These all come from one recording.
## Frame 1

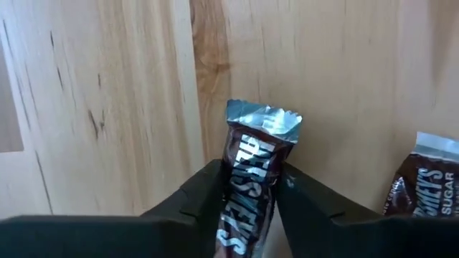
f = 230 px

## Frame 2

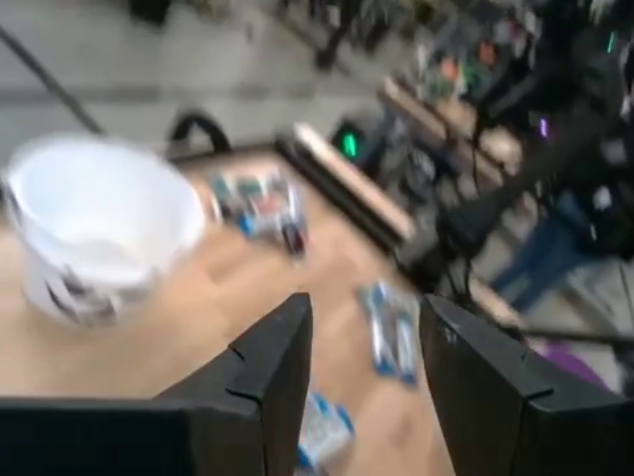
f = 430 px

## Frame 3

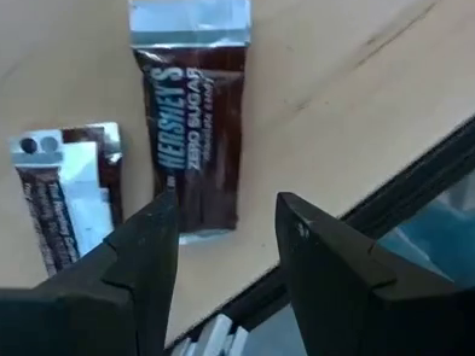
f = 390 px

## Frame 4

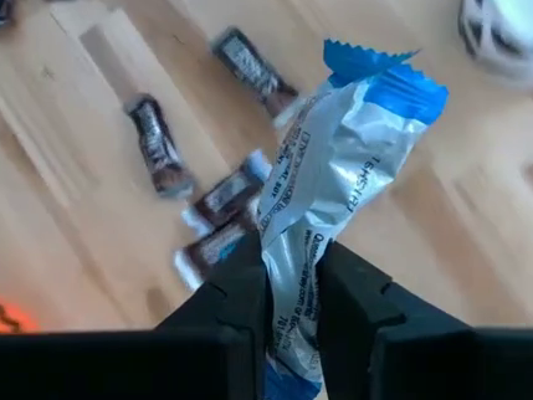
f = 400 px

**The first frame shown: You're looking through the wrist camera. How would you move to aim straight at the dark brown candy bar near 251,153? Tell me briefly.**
Shift 0.3 cm to the left and 1.8 cm up.

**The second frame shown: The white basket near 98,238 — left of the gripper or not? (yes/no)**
Yes

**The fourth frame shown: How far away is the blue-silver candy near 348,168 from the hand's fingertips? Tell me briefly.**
Looks like 3.3 cm.

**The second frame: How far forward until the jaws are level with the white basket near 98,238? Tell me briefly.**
33.1 cm from the fingertips.

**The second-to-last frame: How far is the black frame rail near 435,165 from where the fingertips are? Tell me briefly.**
roughly 8.9 cm

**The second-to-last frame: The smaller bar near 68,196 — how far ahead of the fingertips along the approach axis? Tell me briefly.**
The smaller bar near 68,196: 0.7 cm.

